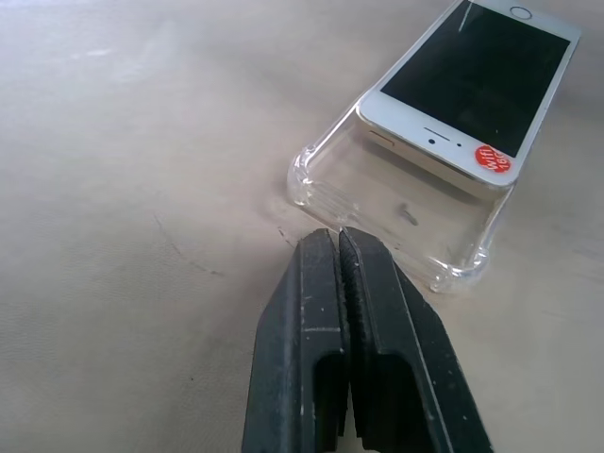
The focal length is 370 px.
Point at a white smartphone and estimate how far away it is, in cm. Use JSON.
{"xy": [460, 106], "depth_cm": 12.3}
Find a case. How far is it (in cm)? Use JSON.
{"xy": [346, 179], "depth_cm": 12.1}
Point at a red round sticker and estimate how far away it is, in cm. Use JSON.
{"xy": [492, 159], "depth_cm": 11.0}
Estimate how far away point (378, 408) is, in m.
0.059
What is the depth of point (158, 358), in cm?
8.5
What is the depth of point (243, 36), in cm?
14.9
